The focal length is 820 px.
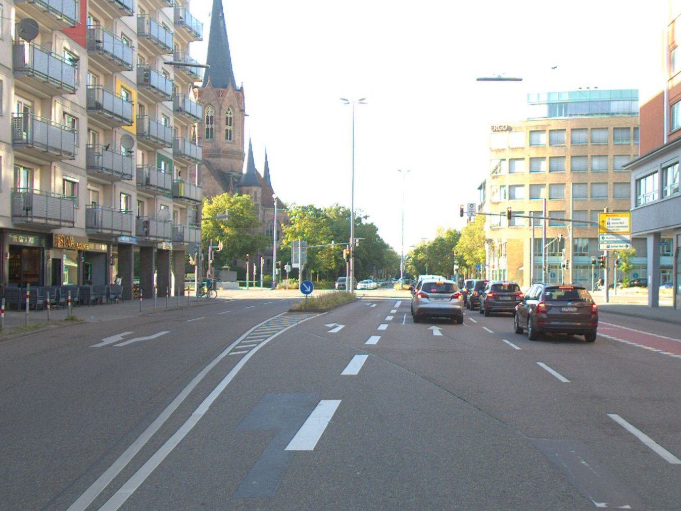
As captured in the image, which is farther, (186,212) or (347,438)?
(186,212)

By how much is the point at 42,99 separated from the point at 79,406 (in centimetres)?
3012

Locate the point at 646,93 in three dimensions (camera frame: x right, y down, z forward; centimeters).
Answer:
(1774, -893, 4657)

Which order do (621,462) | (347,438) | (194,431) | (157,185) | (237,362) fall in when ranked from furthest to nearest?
(157,185) → (237,362) → (194,431) → (347,438) → (621,462)

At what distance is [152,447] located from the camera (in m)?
7.36

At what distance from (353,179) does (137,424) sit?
179 feet

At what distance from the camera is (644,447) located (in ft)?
23.9

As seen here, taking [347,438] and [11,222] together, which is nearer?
[347,438]

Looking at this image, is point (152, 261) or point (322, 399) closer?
point (322, 399)

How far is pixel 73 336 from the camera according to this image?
2206 centimetres

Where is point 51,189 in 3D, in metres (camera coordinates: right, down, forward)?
(-12.82, -2.78, 36.94)

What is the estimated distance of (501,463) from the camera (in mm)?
6550

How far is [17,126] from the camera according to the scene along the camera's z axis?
33.4 m

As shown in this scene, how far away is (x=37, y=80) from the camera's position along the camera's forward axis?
3436 centimetres

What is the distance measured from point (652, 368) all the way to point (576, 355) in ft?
7.75

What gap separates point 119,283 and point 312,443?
41691 millimetres

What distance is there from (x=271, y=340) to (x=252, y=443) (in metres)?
11.9

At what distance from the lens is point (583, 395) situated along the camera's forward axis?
10522 mm

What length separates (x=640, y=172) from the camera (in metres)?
46.7

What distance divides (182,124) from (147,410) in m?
50.7

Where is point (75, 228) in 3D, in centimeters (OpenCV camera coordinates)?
(-1259, -120, 3954)

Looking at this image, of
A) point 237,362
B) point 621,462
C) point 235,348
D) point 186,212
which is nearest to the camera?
point 621,462

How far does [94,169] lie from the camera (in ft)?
134
